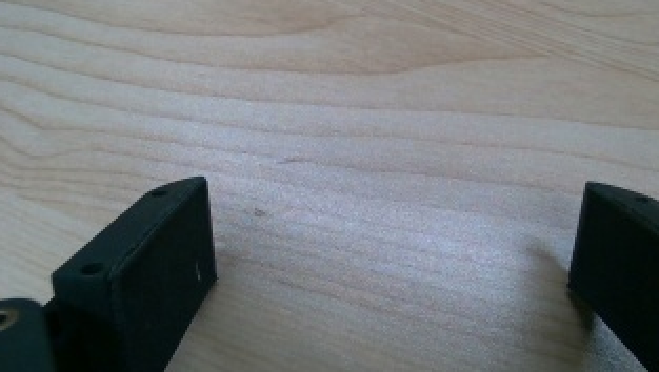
The image puts pixel x=243, y=49 at a depth of 14.0 cm.
From where the picture was taken, pixel x=422, y=249 is about 11.0 cm away.
From where the picture was taken, pixel x=472, y=125 is about 12.5 cm away.
The camera sees pixel x=28, y=261 at a depth of 11.3 cm.
